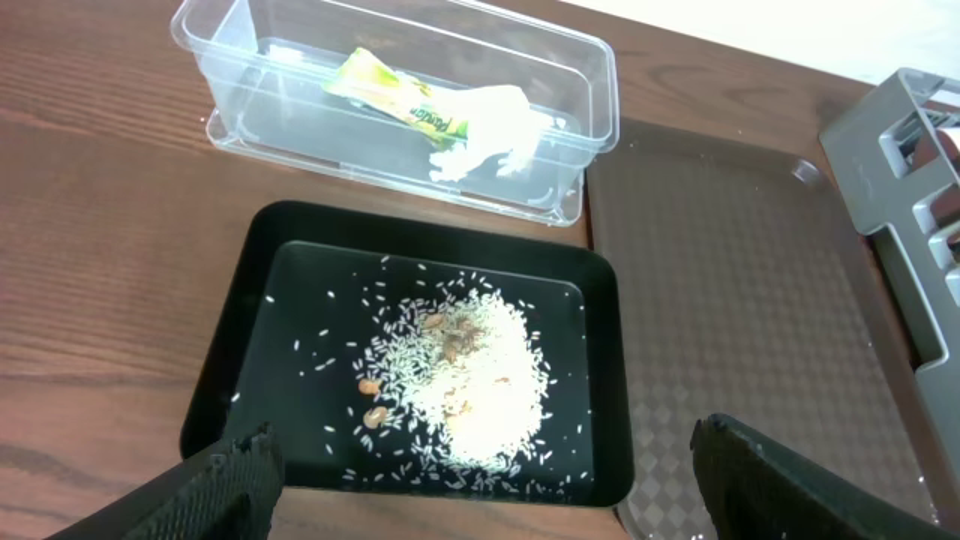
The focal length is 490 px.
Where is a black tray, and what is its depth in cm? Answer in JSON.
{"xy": [318, 248], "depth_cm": 37.3}
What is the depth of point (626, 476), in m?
0.317
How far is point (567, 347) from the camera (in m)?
0.383
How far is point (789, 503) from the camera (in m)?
0.068
